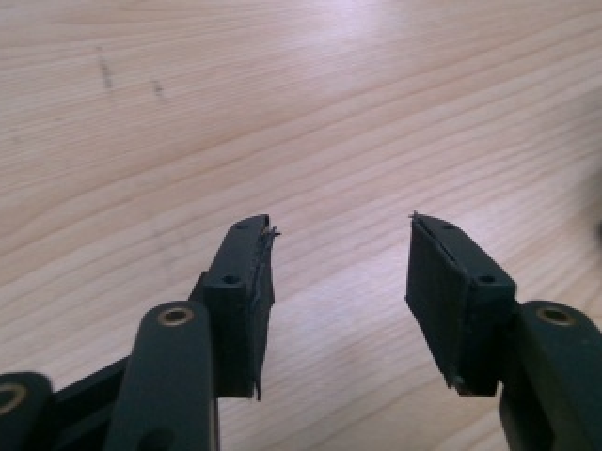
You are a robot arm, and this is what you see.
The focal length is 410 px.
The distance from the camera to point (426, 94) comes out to 20.0 cm.
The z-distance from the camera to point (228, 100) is 18.9 cm.
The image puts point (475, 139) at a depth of 18.9 cm.
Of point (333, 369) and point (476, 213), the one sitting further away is point (476, 213).
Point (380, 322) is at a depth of 14.7 cm.
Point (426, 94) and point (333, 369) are 13.8 cm apart.
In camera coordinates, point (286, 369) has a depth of 13.7 cm.
